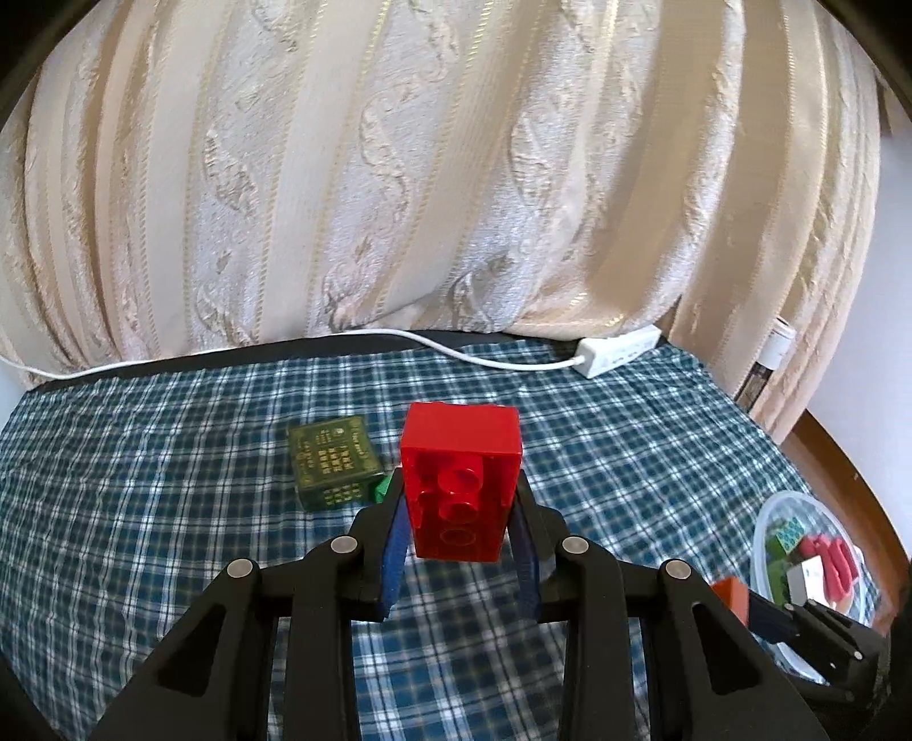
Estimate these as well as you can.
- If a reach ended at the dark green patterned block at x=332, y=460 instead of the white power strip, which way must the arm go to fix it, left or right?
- Right.
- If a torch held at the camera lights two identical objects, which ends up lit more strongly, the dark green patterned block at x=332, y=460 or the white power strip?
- The dark green patterned block.
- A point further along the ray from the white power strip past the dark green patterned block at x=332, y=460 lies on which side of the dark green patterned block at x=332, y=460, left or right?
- Left.
